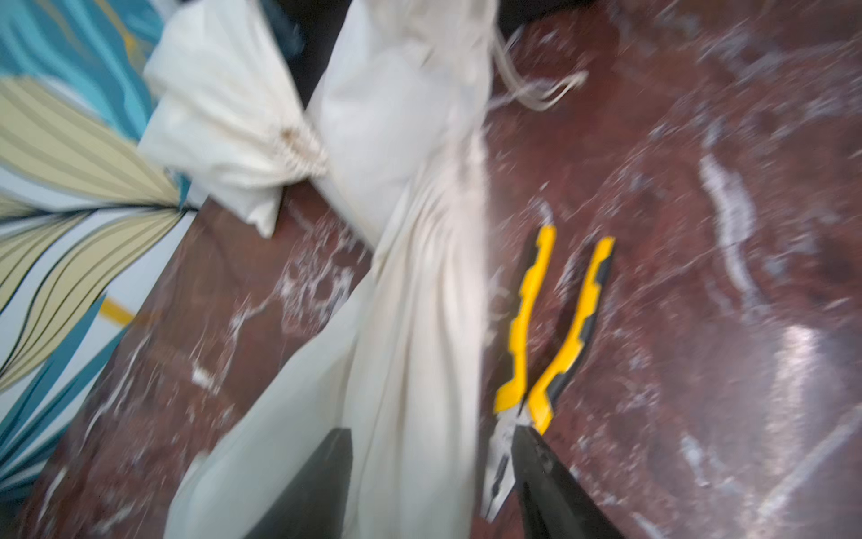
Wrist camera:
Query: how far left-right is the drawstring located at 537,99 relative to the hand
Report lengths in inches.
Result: 3.9 to the right
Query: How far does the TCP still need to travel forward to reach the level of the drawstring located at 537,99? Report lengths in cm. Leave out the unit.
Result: 25.1
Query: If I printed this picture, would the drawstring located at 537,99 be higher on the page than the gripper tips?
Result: yes
